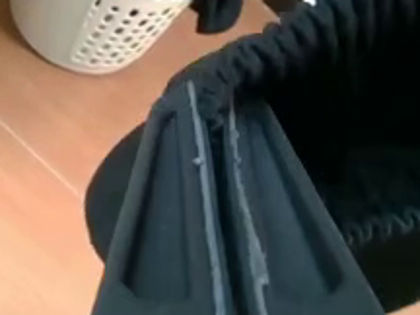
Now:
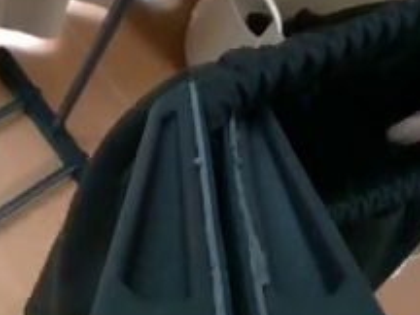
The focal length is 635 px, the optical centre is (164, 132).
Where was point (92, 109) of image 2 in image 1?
out of view
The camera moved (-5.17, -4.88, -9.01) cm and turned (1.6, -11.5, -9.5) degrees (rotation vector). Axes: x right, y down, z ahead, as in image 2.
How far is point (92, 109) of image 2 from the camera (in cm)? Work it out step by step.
Same point in image 1: out of view, so can't triangulate
Depth by eye ≈ 128.5 cm
